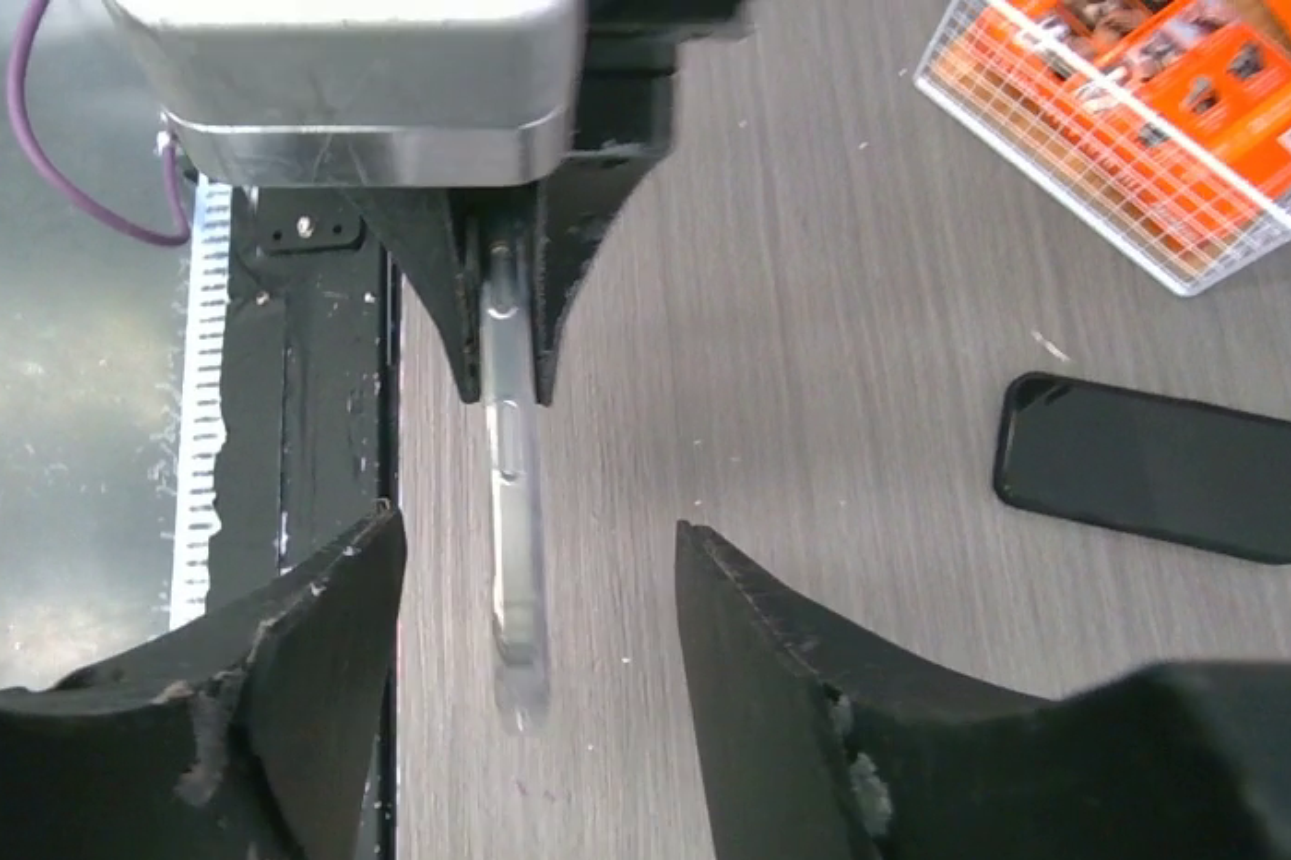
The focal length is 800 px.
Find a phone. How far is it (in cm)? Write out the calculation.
Pixel: (1170, 469)
Opposite edges: (1146, 535), (1175, 398)
Span in the image = sqrt((1175 - 1146)**2 + (535 - 398)**2) = 140 px
Real span ~ 7.6 cm
Depth = focal length * real span / span in the image = 800 * 7.6 / 140 = 43.4 cm
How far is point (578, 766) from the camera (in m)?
0.426
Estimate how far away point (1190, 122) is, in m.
0.422
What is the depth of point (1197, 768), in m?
0.033
